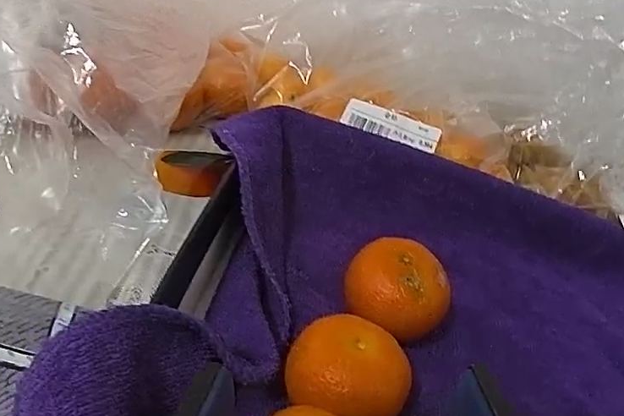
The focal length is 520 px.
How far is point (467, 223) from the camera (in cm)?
26.4
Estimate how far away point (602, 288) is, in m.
0.27
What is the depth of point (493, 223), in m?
0.27
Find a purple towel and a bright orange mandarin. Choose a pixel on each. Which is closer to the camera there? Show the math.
Purple towel: at (591, 320), depth ≈ 24.5 cm
Bright orange mandarin: at (398, 290), depth ≈ 18.4 cm
Depths: 18.4 < 24.5
Closer to the camera: bright orange mandarin
